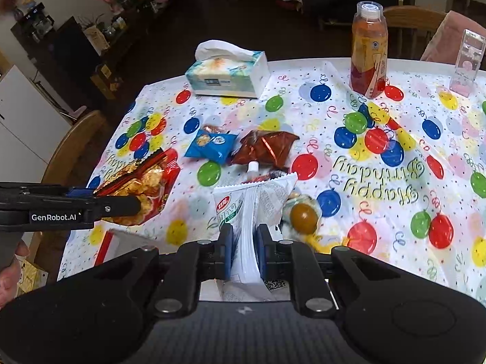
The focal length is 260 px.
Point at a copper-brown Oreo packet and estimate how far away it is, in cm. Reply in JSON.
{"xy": [266, 148], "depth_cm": 39.0}
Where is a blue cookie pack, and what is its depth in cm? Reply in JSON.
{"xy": [213, 146], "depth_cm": 44.3}
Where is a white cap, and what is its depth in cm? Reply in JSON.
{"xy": [369, 10], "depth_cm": 31.4}
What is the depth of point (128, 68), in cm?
237.2
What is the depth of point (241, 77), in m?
0.478
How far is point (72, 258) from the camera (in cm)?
43.2
